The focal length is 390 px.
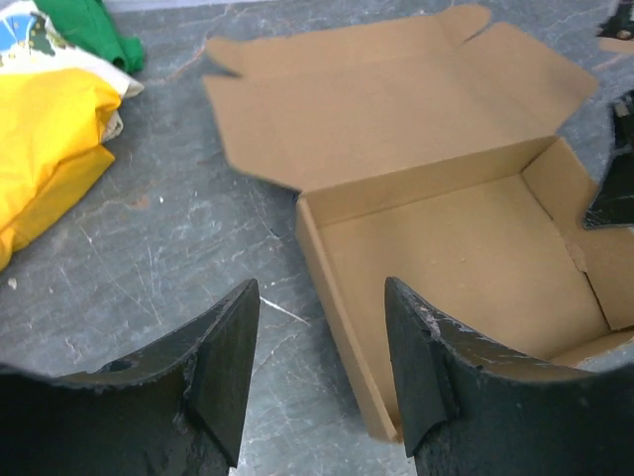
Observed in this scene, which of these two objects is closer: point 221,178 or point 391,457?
point 391,457

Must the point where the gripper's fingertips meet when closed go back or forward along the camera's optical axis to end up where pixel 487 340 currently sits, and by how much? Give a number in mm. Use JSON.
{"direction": "back", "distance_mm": 61}

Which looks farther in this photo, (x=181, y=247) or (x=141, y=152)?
(x=141, y=152)

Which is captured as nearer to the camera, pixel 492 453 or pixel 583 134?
pixel 492 453

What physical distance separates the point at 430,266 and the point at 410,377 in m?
0.27

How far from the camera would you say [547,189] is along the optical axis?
39.0 cm

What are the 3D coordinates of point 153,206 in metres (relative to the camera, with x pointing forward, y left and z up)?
(0.371, 0.164, 0.030)

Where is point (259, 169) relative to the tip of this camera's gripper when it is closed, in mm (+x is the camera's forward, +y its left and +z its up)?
(167, 50, 75)

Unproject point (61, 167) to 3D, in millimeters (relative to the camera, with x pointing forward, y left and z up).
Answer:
(322, 220, 59)

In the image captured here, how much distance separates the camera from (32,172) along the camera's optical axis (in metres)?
0.31

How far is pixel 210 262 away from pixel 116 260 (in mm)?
85

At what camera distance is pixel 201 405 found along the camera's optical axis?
7.9 cm

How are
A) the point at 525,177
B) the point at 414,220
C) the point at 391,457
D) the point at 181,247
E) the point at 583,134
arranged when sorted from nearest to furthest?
1. the point at 391,457
2. the point at 181,247
3. the point at 414,220
4. the point at 525,177
5. the point at 583,134

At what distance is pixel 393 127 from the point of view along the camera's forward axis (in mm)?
356

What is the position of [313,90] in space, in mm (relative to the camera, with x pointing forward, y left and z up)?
(384, 10, 146)

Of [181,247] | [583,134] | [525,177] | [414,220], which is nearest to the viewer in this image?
[181,247]

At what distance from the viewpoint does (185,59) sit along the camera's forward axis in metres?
0.44

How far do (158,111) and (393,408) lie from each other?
0.37m

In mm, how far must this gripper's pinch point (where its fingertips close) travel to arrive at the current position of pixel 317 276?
158

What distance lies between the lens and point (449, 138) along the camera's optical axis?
1.148 feet

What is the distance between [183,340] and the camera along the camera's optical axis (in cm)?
9.0

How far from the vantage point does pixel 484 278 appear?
1.193 ft

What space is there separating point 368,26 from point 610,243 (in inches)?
13.70

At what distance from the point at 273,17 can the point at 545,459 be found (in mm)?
530

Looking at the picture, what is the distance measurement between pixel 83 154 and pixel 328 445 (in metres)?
0.32

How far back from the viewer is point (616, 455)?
3.5 centimetres

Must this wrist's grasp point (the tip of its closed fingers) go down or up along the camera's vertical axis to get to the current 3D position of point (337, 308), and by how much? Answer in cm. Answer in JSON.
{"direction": "down", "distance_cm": 3.1}
